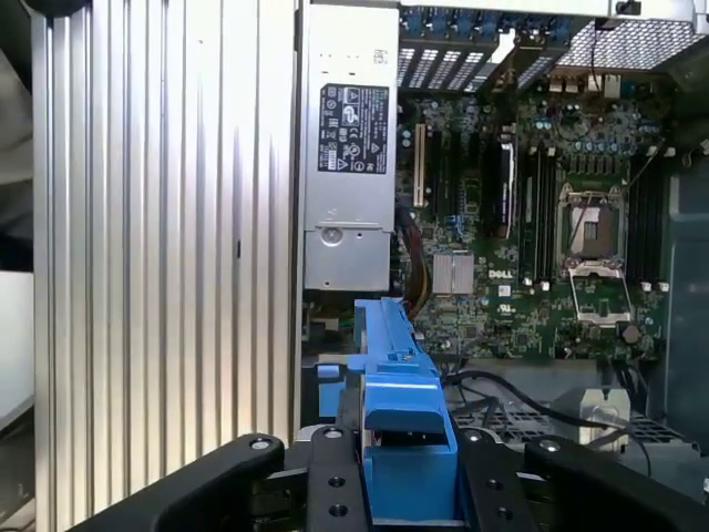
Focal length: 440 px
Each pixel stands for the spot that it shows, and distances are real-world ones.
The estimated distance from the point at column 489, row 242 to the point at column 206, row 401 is 37 centimeters.
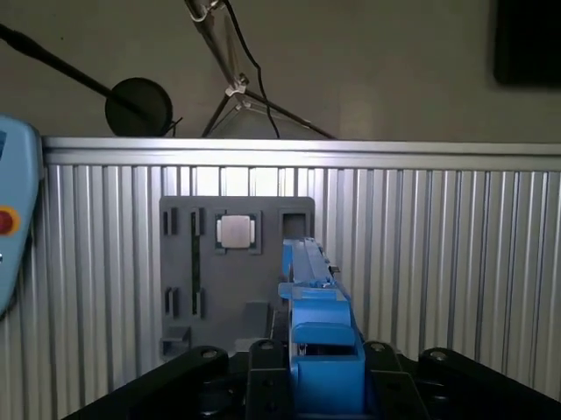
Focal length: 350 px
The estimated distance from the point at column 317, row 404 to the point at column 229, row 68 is 80 centimeters.
